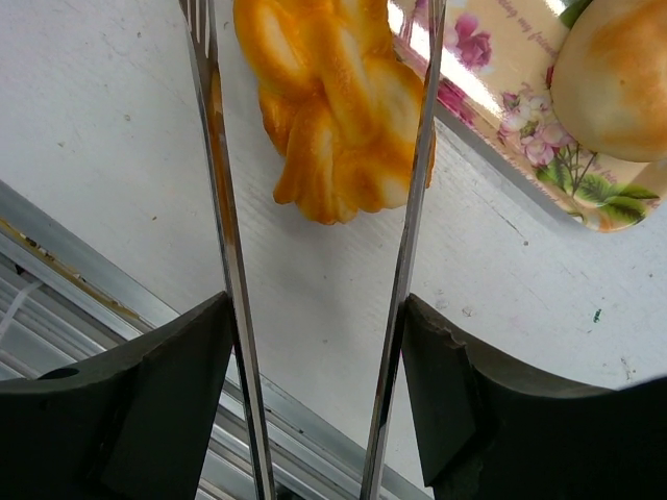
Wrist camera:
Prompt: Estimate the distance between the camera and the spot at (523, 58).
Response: 7.4 inches.

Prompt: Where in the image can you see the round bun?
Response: (615, 78)

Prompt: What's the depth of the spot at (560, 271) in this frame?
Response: 8.7 inches.

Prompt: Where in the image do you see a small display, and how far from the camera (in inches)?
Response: Not found.

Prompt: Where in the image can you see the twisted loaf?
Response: (334, 94)

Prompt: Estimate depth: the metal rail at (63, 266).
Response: 8.8 inches.

